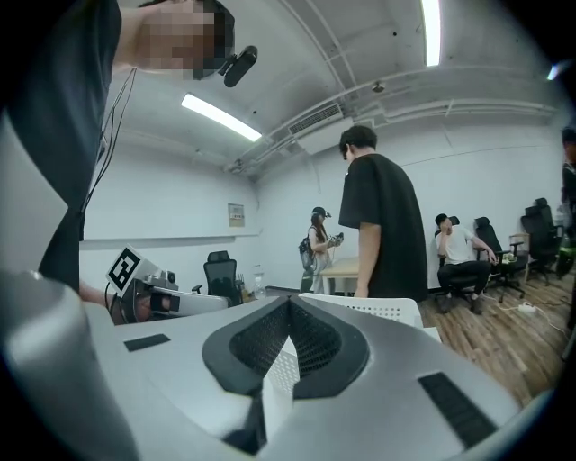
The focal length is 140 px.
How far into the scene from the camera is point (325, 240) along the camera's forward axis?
177.7 centimetres

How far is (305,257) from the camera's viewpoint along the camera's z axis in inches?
73.44

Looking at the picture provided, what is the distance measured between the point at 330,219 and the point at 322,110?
6.062ft

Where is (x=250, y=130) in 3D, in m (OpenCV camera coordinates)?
(-0.555, -1.479, 1.707)

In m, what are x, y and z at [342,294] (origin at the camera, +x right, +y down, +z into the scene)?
(0.996, 1.187, 2.289)

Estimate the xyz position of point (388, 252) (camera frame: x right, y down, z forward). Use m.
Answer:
(0.397, 0.087, 0.469)

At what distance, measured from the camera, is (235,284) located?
1762mm

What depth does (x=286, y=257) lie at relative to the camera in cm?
310.7

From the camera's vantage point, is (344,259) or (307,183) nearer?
(344,259)

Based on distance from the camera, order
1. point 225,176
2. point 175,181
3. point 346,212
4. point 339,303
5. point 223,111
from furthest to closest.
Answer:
point 225,176, point 175,181, point 223,111, point 346,212, point 339,303

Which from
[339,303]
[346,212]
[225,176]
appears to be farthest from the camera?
[225,176]

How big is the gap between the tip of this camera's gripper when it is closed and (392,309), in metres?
0.379

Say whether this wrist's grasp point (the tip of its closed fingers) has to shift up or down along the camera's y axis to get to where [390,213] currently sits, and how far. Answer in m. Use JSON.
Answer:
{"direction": "up", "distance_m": 0.118}

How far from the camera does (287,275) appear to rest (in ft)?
10.122

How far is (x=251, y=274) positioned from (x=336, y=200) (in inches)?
102.61

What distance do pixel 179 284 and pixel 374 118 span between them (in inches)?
171.92

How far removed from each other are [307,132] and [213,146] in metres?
1.862

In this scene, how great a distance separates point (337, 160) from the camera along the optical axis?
7.984 feet

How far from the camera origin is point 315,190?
270.7 centimetres

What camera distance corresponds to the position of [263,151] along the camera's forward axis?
284.6 centimetres

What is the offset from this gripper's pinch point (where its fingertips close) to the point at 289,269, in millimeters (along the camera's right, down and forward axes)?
(28, 844, 2953)

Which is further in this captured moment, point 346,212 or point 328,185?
point 328,185

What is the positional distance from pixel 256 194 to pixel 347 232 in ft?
8.456

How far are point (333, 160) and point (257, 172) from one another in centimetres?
200.7

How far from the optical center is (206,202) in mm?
2605

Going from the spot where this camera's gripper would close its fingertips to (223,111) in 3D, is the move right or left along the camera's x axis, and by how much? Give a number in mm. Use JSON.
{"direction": "left", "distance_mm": 806}

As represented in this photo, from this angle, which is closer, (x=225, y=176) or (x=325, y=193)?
(x=325, y=193)
